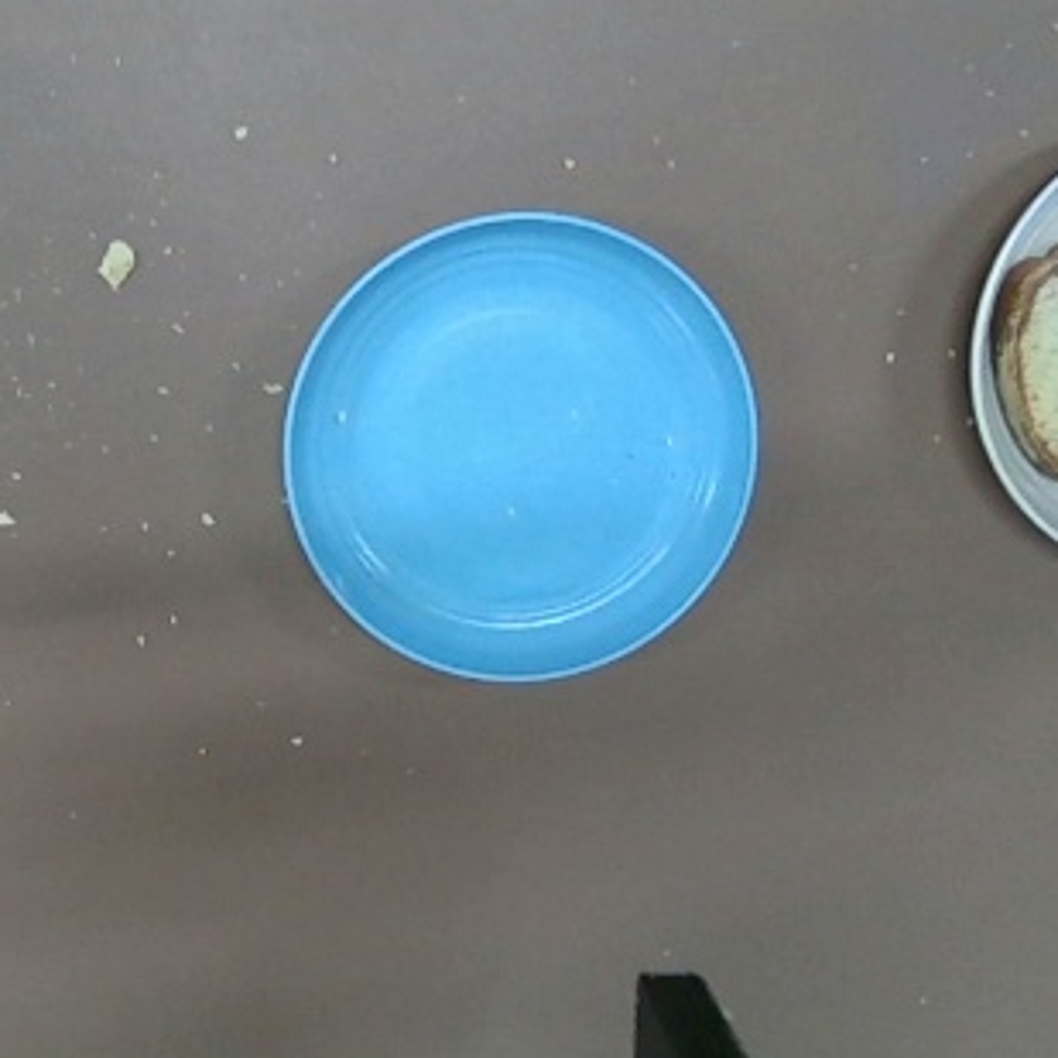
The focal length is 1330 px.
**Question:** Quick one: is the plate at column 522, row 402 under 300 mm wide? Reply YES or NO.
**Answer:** YES

